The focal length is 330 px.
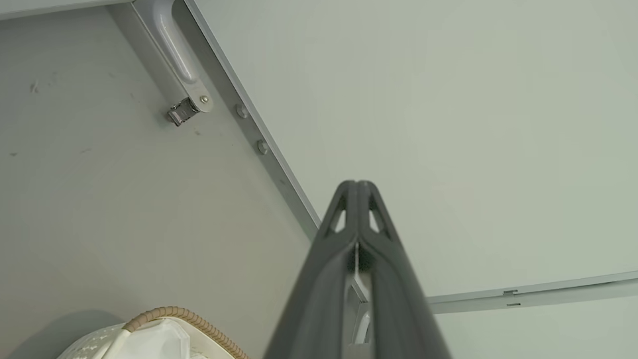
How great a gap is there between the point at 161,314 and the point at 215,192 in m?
0.289

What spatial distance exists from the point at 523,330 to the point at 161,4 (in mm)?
1087

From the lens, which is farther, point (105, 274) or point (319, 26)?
point (319, 26)

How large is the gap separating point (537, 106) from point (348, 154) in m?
0.366

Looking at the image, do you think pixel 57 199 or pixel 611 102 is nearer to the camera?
pixel 57 199

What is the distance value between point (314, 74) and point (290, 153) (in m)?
0.194

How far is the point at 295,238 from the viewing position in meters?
0.796

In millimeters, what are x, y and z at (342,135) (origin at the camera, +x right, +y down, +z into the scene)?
(50, -93, 681)

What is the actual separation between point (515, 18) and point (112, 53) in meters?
0.596

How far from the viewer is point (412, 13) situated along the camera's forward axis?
51.5cm

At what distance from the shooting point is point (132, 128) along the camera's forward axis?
0.483 meters

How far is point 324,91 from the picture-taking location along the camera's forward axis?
0.640 m

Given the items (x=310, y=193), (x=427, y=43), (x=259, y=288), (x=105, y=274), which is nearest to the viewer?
(x=105, y=274)

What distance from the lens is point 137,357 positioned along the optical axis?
355mm

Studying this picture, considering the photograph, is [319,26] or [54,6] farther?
[319,26]

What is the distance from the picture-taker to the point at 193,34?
0.618 meters

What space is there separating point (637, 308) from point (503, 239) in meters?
0.385

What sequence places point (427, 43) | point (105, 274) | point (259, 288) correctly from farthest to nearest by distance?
point (259, 288)
point (427, 43)
point (105, 274)

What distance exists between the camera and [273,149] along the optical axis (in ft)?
2.458

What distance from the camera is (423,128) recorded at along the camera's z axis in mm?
619

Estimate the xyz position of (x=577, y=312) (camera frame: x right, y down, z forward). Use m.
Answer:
(0.647, 0.337, 0.752)

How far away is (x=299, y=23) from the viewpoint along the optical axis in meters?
0.584

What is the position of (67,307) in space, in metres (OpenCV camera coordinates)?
(-0.282, 0.143, 0.380)
